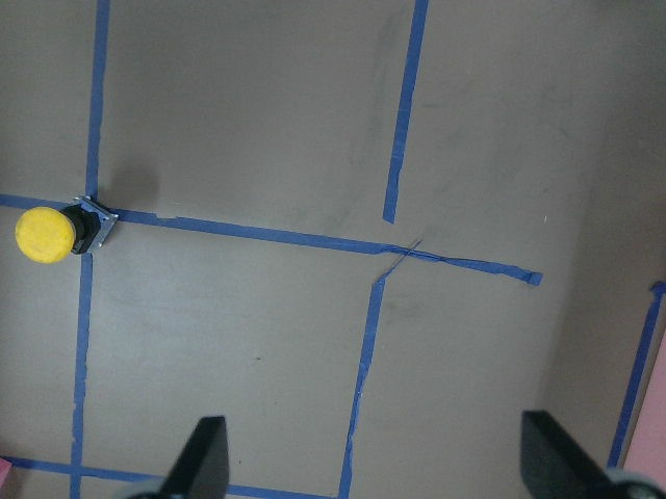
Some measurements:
point (600, 146) z distance from camera (centimetres)	39
point (281, 415)–point (76, 368) distance (centimetres)	18
camera depth of point (224, 152) (centimetres)	39
straight-line distance point (626, 228) to point (600, 146) (centimetres)	7
camera-to-point (133, 231) distance (centimetres)	40
point (76, 368) camera range (centimetres)	42
